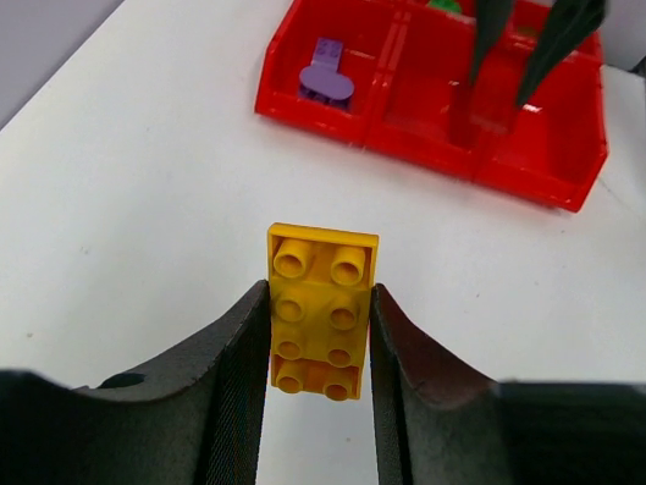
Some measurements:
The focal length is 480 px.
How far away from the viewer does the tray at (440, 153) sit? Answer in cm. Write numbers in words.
forty-nine centimetres

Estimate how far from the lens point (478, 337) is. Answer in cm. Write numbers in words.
forty-four centimetres

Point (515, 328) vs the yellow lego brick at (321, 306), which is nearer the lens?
the yellow lego brick at (321, 306)

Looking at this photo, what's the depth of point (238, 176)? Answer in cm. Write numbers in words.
forty-nine centimetres

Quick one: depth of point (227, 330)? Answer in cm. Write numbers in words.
ten centimetres

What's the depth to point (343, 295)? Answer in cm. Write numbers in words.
fourteen centimetres

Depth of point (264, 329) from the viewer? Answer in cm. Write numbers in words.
thirteen centimetres

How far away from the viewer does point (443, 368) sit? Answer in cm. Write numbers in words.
eight centimetres

